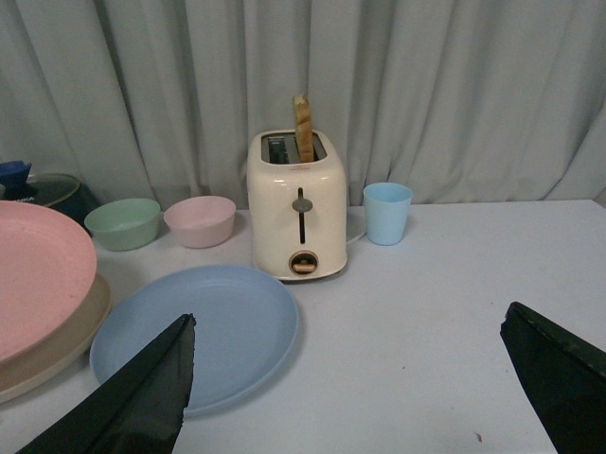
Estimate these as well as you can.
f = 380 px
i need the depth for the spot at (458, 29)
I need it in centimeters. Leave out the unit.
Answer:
55
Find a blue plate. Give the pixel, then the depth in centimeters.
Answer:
(232, 331), 45 cm
